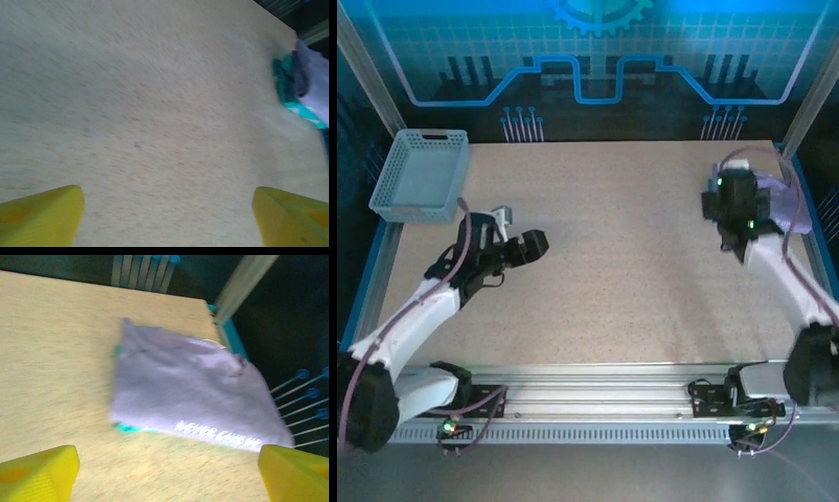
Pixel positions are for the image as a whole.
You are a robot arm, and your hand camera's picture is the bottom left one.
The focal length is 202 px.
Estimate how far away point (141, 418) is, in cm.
24.1
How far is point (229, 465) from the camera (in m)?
0.320
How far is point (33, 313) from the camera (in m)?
0.346
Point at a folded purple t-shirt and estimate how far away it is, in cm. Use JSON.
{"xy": [189, 394], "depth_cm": 26.0}
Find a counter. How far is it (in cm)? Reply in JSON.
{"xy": [51, 358], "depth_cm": 31.7}
